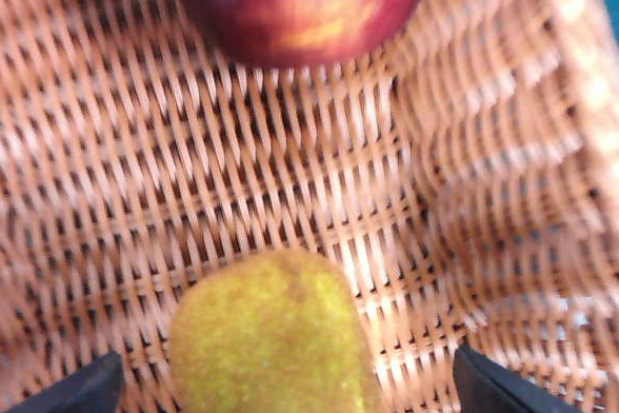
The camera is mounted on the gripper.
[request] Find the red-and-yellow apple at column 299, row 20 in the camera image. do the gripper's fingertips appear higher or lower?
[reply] Lower
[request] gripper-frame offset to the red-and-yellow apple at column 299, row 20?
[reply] 0.1 cm to the right, 8.2 cm up, 2.5 cm forward
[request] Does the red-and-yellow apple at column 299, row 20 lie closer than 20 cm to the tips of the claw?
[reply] Yep
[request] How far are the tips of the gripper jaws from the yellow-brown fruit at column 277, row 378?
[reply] 1.3 cm
